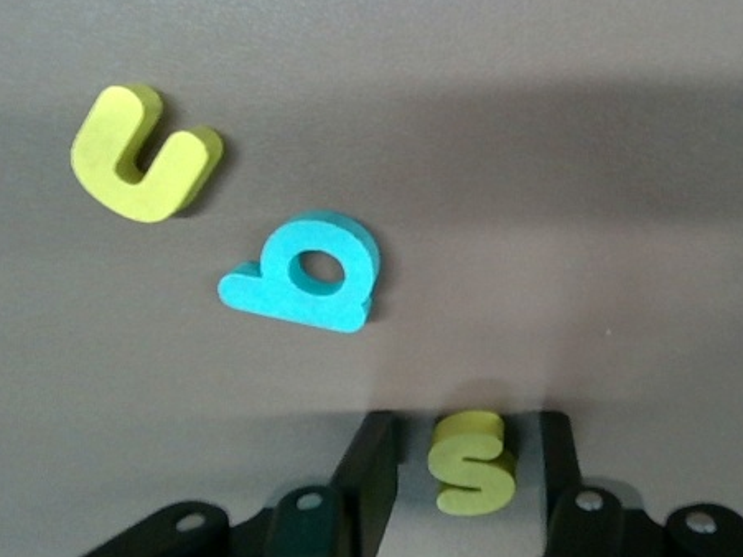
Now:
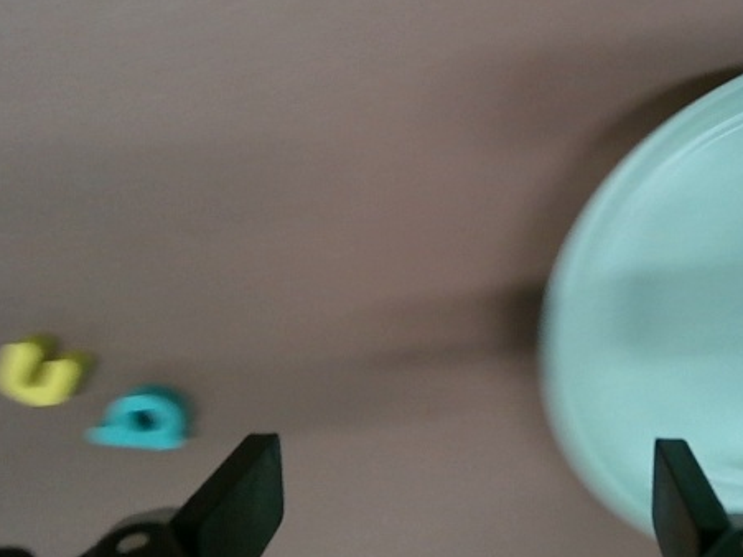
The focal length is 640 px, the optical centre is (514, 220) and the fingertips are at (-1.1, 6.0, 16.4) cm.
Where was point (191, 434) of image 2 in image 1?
[376, 313]
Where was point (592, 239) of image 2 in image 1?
out of view
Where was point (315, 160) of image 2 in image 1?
out of view
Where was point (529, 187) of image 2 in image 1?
out of view
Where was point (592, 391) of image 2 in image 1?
out of view
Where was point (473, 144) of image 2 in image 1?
out of view
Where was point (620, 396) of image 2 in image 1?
out of view
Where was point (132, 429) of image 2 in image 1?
[299, 285]
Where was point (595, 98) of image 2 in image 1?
out of view
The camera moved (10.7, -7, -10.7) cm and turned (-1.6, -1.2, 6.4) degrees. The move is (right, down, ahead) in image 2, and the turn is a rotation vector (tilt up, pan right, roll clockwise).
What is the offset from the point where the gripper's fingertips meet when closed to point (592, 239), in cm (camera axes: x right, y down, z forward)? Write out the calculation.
Match in image 1: out of view, so can't triangulate
Depth ≈ 21.4 cm
Right of the camera = (x - centre x) · depth / focal length = (592 - 514) · 21.4 / 640 = 2.6 cm
Down from the camera = (y - centre y) · depth / focal length = (239 - 220) · 21.4 / 640 = 0.6 cm
From the fingertips = (right, down, depth) - fingertips = (2.6, 0.6, 21.4) - (-1.1, 6.0, 16.4) = (3.7, -5.4, 5.0) cm
Would closing now pinch that exact spot? no
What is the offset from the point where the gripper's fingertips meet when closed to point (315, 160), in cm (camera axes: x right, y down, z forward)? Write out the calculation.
Match in image 1: out of view, so can't triangulate
Depth ≈ 21.9 cm
Right of the camera = (x - centre x) · depth / focal length = (315 - 514) · 21.9 / 640 = -6.8 cm
Down from the camera = (y - centre y) · depth / focal length = (160 - 220) · 21.9 / 640 = -2.1 cm
From the fingertips = (right, down, depth) - fingertips = (-6.8, -2.1, 21.9) - (-1.1, 6.0, 16.4) = (-5.7, -8.1, 5.5) cm
Would closing now pinch that exact spot? no
